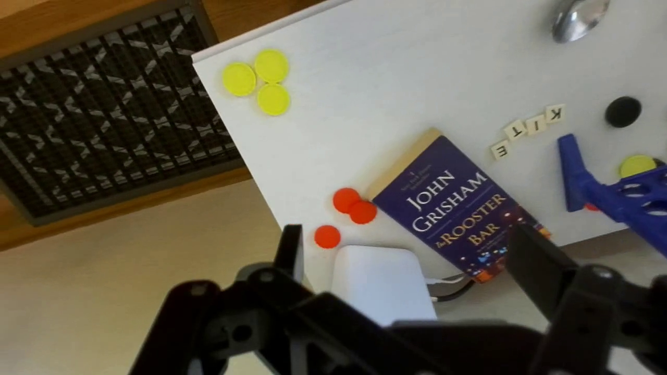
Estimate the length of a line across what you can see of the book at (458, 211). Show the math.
Physical size ≈ 10.2 cm
Opposite edges: (428, 244), (490, 177)
Size in pixels = sqrt((490 - 428)^2 + (244 - 177)^2) = 91 px
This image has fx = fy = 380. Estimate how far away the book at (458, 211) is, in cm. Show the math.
Depth = focal length * physical size / size in pixels = 380 * 10.2 / 91 = 42.6 cm
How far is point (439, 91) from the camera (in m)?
0.385
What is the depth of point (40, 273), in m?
1.102
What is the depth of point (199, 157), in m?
1.140
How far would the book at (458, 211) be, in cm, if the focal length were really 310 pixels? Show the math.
Depth = focal length * physical size / size in pixels = 310 * 10.2 / 91 = 34.7 cm
